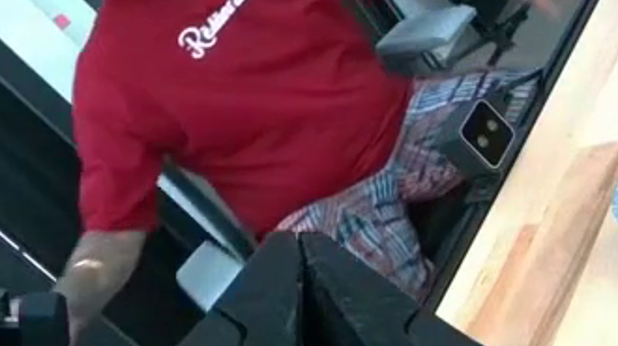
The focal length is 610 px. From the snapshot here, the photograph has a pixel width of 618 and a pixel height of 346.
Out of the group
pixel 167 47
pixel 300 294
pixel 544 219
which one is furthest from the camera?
pixel 167 47

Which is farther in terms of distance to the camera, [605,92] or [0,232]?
[0,232]

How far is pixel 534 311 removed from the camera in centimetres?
35.2

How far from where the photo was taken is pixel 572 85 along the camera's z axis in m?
0.499

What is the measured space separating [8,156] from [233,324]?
1.586 metres

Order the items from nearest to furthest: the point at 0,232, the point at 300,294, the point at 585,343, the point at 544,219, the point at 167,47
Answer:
the point at 300,294 < the point at 585,343 < the point at 544,219 < the point at 167,47 < the point at 0,232

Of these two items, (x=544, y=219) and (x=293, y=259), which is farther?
(x=544, y=219)

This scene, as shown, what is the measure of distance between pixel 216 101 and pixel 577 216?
1.448 ft

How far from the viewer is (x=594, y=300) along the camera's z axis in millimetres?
328

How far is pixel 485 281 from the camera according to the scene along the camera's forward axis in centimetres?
39.7

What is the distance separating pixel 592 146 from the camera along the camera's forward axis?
422 millimetres

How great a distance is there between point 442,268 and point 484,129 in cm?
11.0

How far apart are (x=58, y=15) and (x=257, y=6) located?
221.8 centimetres

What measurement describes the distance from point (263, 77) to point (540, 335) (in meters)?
0.475

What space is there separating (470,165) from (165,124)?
0.387m

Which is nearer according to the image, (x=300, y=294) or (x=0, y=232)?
(x=300, y=294)

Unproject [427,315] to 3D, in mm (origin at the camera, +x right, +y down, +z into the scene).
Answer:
(14, 17, 75)

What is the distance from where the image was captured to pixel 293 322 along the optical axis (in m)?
0.070

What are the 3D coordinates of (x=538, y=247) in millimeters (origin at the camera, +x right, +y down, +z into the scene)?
(139, 45, 386)

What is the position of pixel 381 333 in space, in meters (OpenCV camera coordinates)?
(0.008, 0.018, 0.069)

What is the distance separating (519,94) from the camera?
547 mm

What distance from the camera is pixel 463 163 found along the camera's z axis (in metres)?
0.476

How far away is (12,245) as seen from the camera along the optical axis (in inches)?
56.06
